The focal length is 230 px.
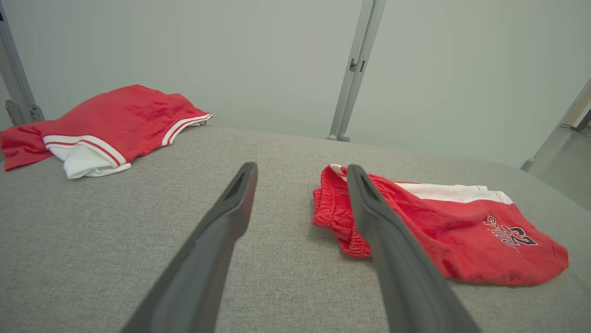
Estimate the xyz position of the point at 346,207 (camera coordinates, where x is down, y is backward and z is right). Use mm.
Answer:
(54, -250, 56)

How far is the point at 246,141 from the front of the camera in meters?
0.402

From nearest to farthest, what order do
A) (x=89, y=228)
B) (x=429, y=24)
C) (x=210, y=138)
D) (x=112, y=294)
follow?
(x=112, y=294)
(x=89, y=228)
(x=210, y=138)
(x=429, y=24)

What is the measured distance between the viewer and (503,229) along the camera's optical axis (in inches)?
11.11

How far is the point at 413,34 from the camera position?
0.671m

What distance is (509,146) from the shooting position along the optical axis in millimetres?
940

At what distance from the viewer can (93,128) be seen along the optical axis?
29.5 centimetres

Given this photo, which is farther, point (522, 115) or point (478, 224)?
point (522, 115)

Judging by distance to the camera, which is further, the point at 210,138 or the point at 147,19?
the point at 147,19

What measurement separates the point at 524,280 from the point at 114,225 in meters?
0.431

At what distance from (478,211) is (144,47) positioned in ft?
2.702

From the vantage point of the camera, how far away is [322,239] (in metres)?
0.241

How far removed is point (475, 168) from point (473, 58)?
471 millimetres

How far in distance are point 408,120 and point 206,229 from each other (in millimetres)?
891

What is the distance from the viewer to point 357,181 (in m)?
0.090

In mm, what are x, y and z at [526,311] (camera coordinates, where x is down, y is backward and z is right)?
(154, -211, 231)

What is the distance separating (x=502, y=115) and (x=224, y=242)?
1154 millimetres

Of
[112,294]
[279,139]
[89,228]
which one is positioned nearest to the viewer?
[112,294]

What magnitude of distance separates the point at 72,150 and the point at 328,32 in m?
0.627

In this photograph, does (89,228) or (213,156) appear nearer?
(89,228)

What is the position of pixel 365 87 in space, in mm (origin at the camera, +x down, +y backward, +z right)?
(-237, -744, 231)

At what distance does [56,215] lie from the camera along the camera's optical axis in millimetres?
214

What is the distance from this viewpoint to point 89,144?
276 millimetres
